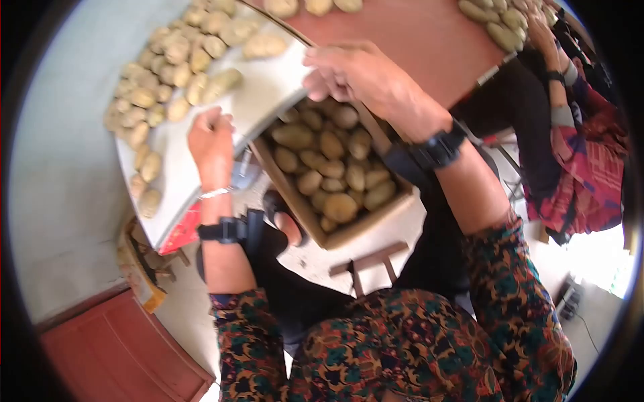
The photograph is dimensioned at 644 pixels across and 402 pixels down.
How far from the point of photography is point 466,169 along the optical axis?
0.178 meters

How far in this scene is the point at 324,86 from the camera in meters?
0.223

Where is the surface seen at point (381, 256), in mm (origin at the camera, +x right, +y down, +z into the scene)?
(217, 195, 723)

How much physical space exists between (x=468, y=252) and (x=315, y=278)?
631 millimetres

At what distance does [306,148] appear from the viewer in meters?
0.532

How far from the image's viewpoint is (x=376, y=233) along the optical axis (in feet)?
2.332

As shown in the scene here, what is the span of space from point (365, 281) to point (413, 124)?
2.141 feet

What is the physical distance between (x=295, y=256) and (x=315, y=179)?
349 millimetres

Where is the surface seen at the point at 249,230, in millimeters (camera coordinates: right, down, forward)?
(-110, 41, 296)

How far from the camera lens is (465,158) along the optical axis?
174 millimetres

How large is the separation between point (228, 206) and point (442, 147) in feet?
0.878

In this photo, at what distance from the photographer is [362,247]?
724 millimetres

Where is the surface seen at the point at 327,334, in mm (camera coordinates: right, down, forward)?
(7, 179, 241)

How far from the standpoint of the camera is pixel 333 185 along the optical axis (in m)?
0.544

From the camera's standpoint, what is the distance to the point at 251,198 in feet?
2.456

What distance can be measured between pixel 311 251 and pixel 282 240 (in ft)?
0.732

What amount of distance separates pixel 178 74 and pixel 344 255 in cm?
76.2

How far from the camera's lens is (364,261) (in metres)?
0.735
